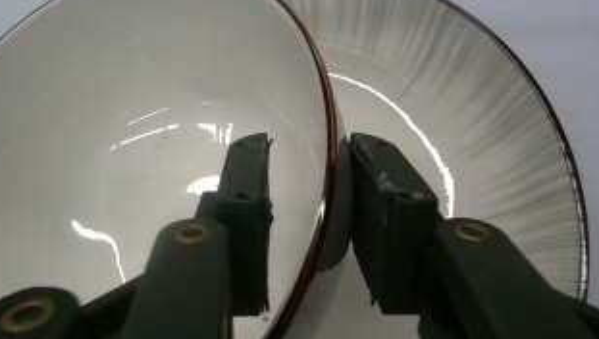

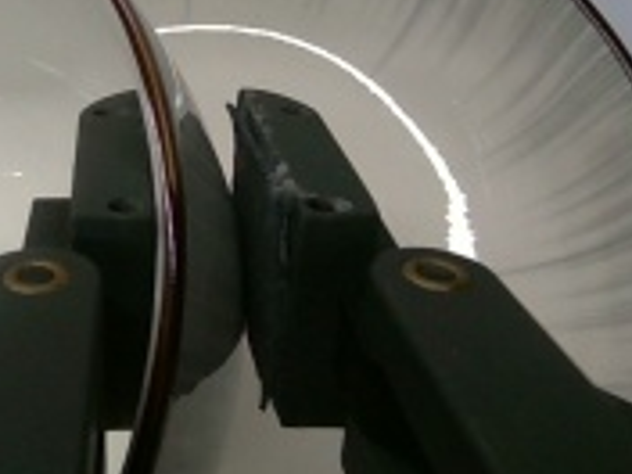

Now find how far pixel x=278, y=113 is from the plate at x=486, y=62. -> Approximately 5 centimeters
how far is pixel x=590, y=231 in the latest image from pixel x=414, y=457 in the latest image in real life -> Approximately 7 centimeters
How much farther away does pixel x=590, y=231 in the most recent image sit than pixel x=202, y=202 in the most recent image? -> Approximately 4 centimeters
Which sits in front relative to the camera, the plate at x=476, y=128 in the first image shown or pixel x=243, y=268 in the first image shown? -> Pixel x=243, y=268 in the first image shown
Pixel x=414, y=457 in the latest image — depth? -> Approximately 7 centimeters
